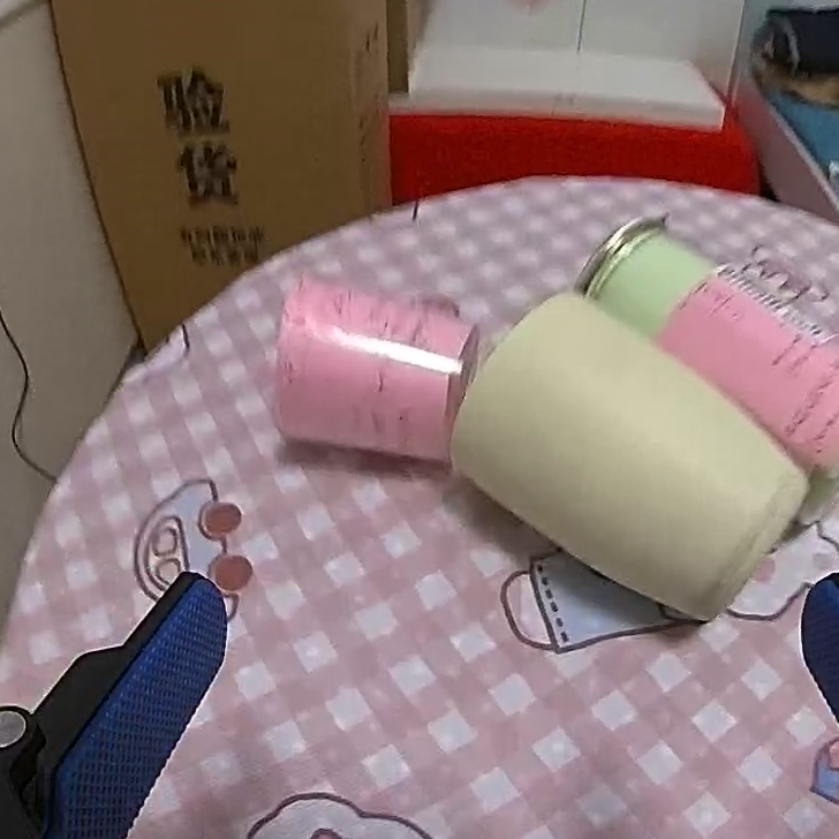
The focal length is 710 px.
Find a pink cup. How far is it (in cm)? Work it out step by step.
Location: (370, 386)
Edges: (357, 451), (383, 296)
Size in pixels = √((383 − 357)² + (451 − 296)²) = 157 px
Actual size ≈ 5.8 cm
Depth = focal length × actual size / size in pixels = 710 × 5.8 / 157 = 26.2 cm
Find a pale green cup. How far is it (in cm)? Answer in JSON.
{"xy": [624, 473], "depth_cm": 21.5}
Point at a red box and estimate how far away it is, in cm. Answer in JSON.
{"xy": [572, 156], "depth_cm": 131.0}
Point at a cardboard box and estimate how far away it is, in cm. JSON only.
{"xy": [226, 98], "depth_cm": 87.2}
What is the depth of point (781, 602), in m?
0.244
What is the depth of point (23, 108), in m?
0.756
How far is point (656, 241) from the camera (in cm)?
29.2
